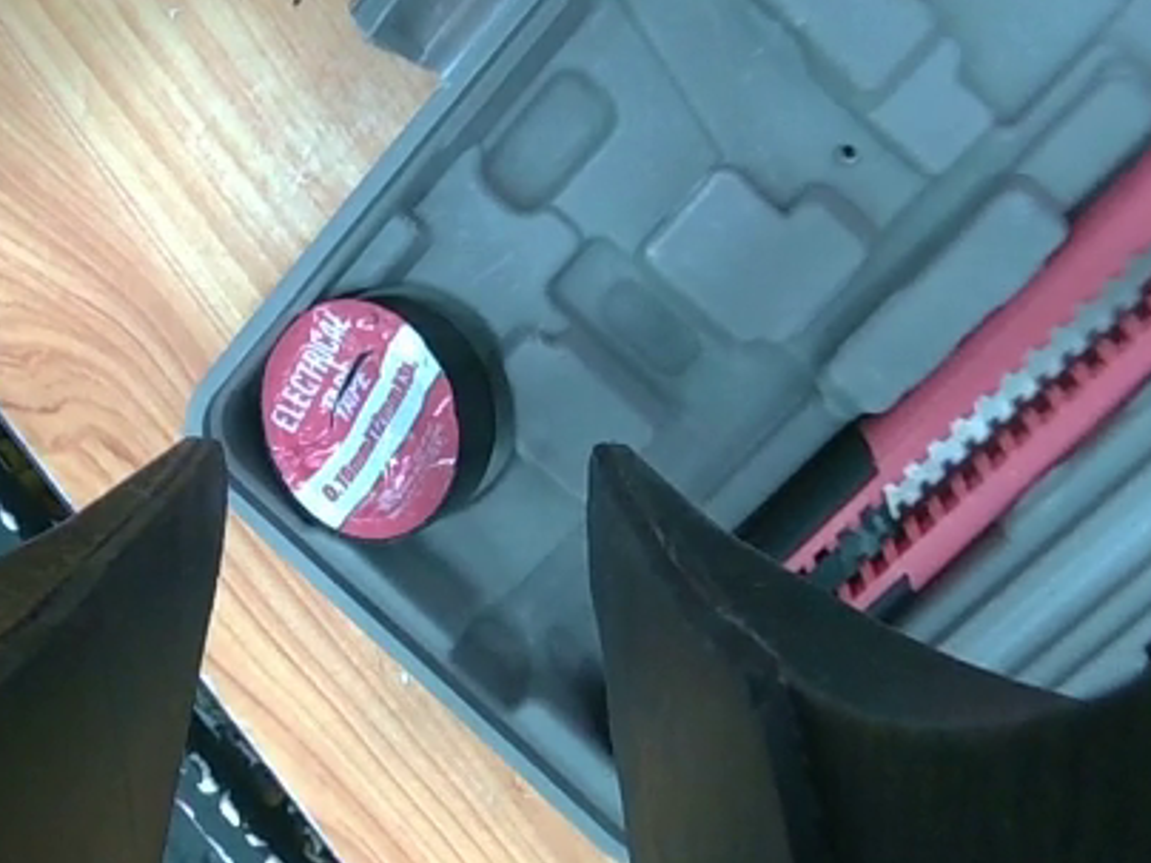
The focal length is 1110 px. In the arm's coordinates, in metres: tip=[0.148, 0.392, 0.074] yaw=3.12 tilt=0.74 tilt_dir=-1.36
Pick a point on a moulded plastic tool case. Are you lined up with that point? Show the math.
Moulded plastic tool case: pixel (918, 32)
Spot straight below the gripper: (451, 417)
Error right in the picture ≈ 0.070 m
Error up in the picture ≈ 0.061 m
Picture right, in the arm's axes = (cos(yaw), sin(yaw)) = (cos(3.12), sin(3.12)) = (-1.000, 0.022)
Picture up, in the arm's axes = (-sin(yaw), cos(yaw)) = (-0.022, -1.000)
Move = error right × picture right + error up × picture up = 0.070 × (-1.000, 0.022) + 0.061 × (-0.022, -1.000) = (-0.071, -0.059) m
Goal = tip + move = (0.148, 0.392) + (-0.071, -0.059) = (0.077, 0.333) m
Length of the move = √((-0.071)² + (-0.059)²) = 0.092 m
Lined up (within 0.02 m)? 0.092 ≥ 0.02, so no
